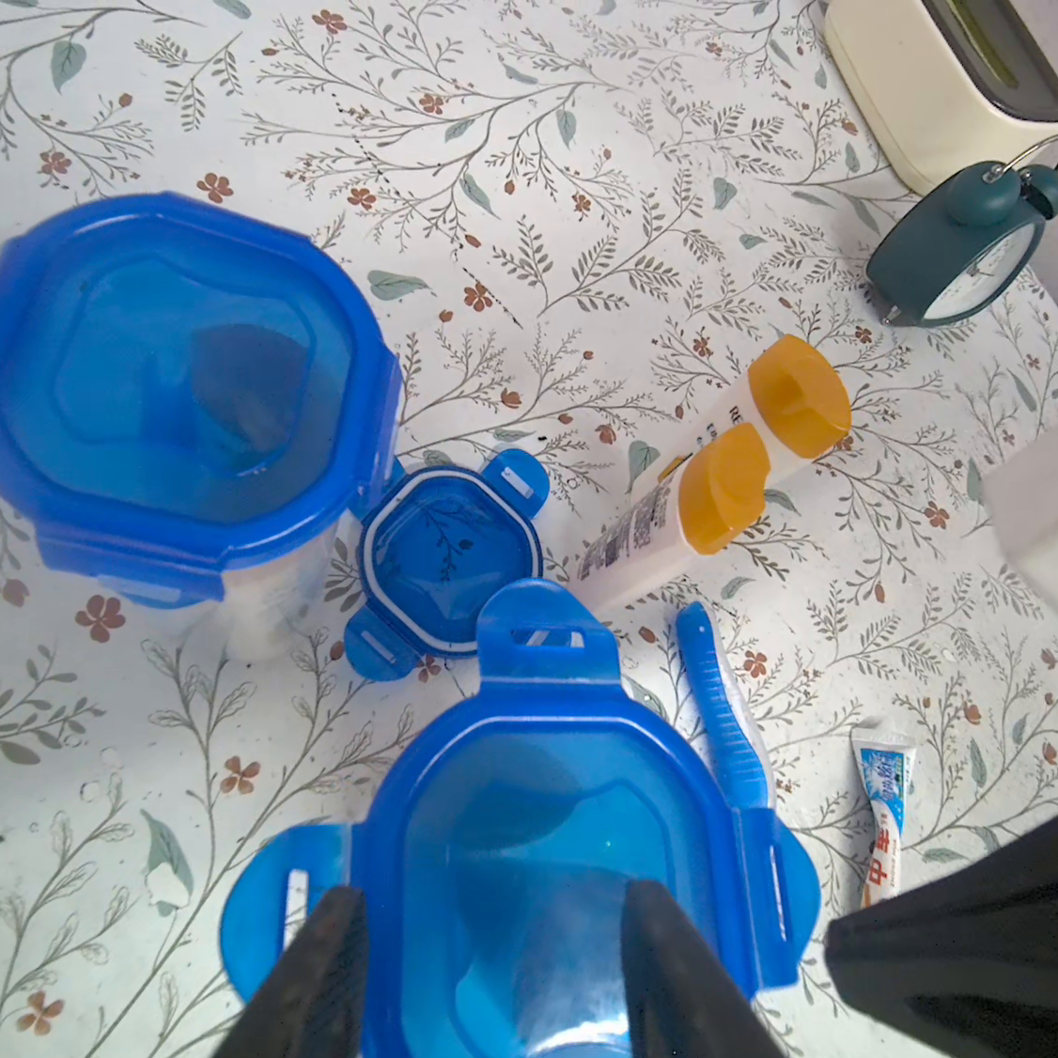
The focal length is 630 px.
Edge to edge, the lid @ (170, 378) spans 9 cm.
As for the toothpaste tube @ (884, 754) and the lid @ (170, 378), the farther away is the toothpaste tube.
